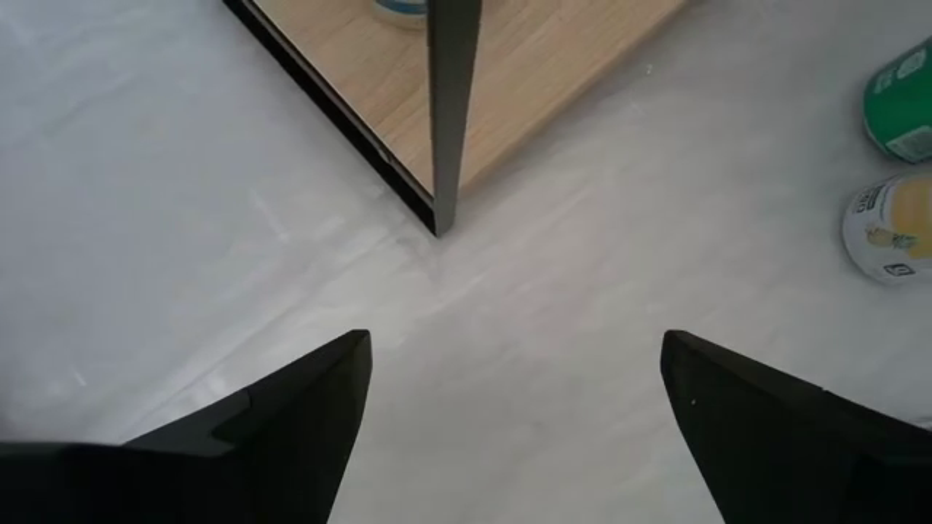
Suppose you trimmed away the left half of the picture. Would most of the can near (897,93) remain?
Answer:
yes
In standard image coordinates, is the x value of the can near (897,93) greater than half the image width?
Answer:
yes
